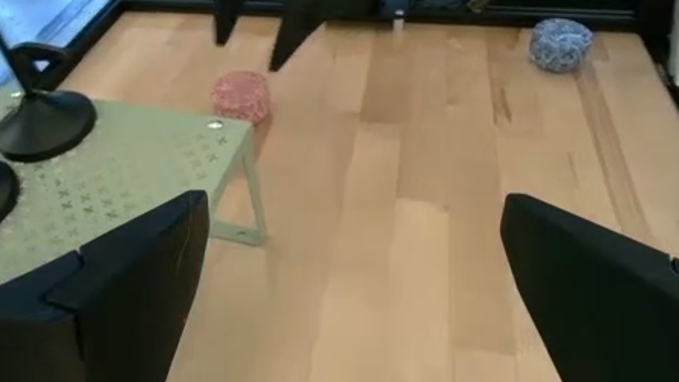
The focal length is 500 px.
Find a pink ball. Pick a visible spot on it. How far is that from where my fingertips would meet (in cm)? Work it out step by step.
Where the fingertips would meet: pixel (353, 213), depth: about 11.0 cm
Pink ball: pixel (239, 92), depth: about 53.2 cm
Forward = object depth - fingertip depth = 53.2 - 11.0 = 42.2 cm
Right of the fingertips: about -8.3 cm
Down from the fingertips: about -5.6 cm
Total distance = sqrt(forward^2 + right^2 + down^2) = sqrt(42.2^2 + (-8.3)^2 + (-5.6)^2) = 43.4 cm
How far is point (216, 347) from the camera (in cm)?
36.9
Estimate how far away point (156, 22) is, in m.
0.732
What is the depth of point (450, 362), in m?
0.350
